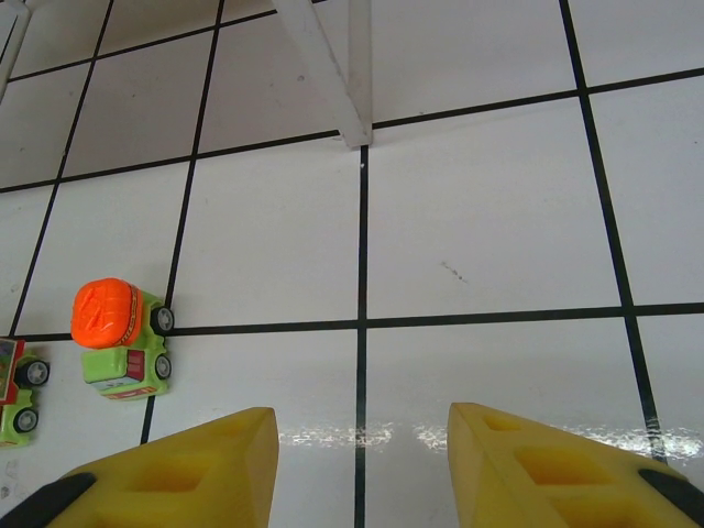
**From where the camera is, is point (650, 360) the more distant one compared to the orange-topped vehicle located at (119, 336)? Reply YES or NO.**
NO

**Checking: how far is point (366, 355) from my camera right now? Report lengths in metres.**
Close to 0.178 metres.

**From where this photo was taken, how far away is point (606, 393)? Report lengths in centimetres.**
14.9 centimetres.

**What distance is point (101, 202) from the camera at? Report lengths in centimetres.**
25.4 centimetres.

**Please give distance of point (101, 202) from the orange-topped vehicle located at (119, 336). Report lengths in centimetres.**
approx 11.2 centimetres

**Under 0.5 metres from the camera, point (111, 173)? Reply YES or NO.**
YES

